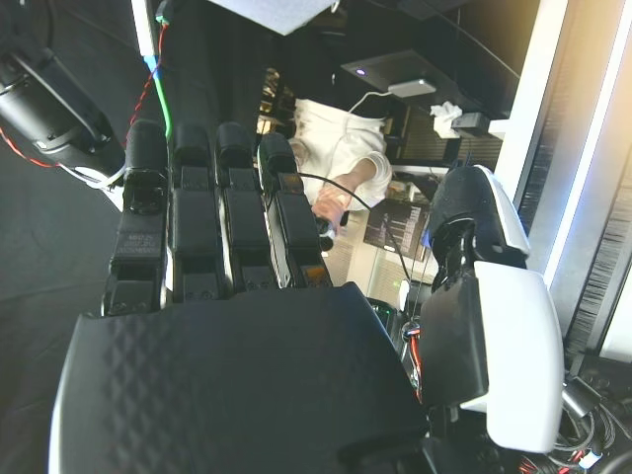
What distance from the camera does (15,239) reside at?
0.582 meters

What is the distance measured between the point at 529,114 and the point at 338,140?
92.1 centimetres

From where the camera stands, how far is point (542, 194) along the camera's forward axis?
37.8 centimetres

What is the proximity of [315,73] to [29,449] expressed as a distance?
1.376 m

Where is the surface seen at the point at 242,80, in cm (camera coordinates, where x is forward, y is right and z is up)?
(80.3, -19.8, 45.3)

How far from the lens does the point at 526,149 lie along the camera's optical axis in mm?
395

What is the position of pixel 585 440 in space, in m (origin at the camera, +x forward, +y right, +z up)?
(0.246, 0.219, -0.152)

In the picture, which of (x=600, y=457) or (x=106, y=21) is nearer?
(x=600, y=457)

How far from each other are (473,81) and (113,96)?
2.854 ft

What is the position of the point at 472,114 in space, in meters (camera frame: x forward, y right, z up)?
(0.947, 0.467, 0.434)

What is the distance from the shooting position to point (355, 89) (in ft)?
3.710

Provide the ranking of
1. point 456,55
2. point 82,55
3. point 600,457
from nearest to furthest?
point 600,457 < point 82,55 < point 456,55

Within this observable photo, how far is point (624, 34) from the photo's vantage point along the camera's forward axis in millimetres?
313

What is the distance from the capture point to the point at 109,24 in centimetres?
55.7

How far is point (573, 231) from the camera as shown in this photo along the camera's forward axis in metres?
0.353

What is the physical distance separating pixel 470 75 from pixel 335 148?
57.0 cm

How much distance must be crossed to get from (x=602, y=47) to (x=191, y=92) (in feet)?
2.425

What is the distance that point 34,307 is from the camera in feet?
2.118

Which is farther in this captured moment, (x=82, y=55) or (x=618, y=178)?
(x=82, y=55)

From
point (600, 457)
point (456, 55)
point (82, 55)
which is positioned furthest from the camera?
point (456, 55)

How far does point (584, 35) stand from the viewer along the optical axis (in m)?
0.343

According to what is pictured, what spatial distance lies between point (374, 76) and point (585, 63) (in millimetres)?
579
